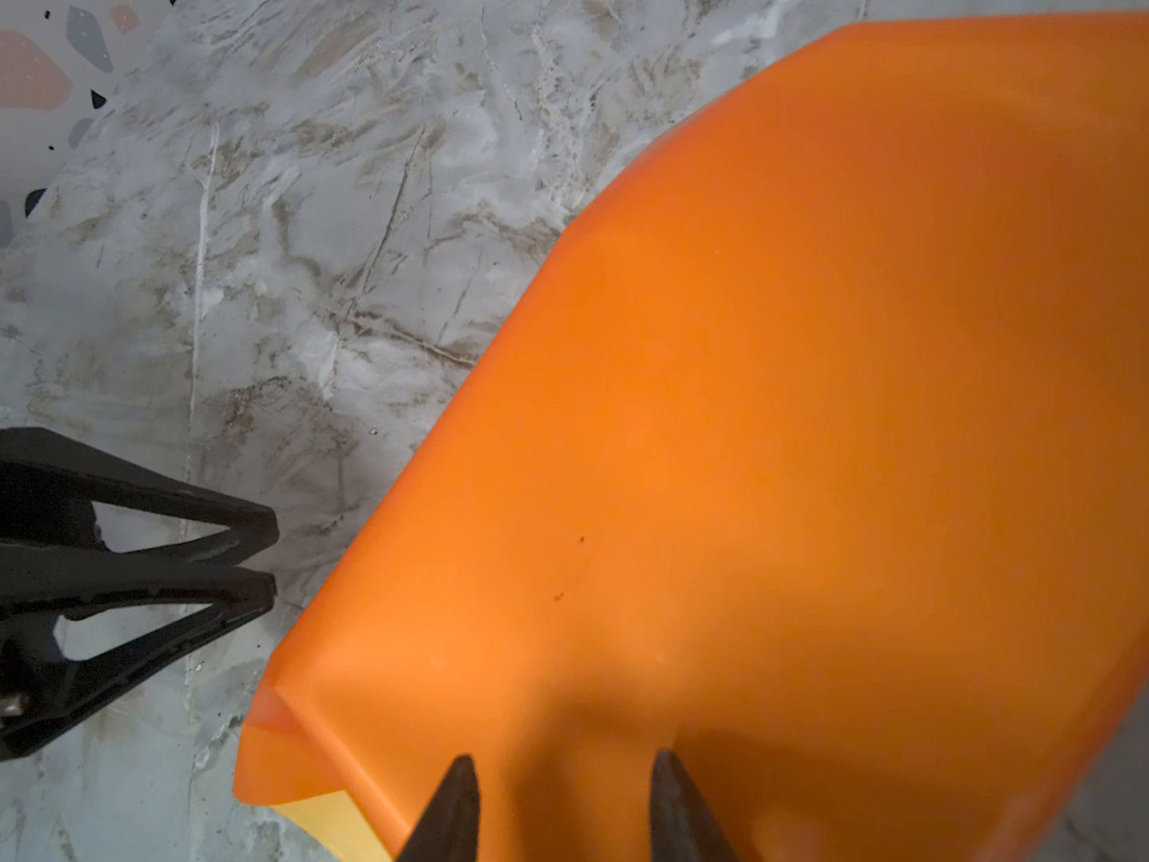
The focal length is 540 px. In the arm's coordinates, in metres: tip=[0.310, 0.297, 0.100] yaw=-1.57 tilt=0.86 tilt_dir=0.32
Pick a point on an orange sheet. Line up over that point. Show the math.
Orange sheet: pixel (847, 417)
Going straight down, the gripper lands at: (568, 782)
Error right in the picture: about 0.053 m
Error up in the picture: about 0.057 m
Picture right, in the arm's axes = (cos(yaw), sin(yaw)) = (cos(-1.57), sin(-1.57)) = (0.001, -1.000)
Picture up, in the arm's axes = (-sin(yaw), cos(yaw)) = (1.000, 0.001)
Move = error right * picture right + error up * picture up = 0.053 * (0.001, -1.000) + 0.057 * (1.000, 0.001) = (0.057, -0.053) m
Goal = tip + move = (0.310, 0.297) + (0.057, -0.053) = (0.367, 0.244) m
Length of the move = sqrt(0.057^2 + (-0.053)^2) = 0.078 m
Lined up to begin with (within 0.02 m)? 0.078 >= 0.02, so no
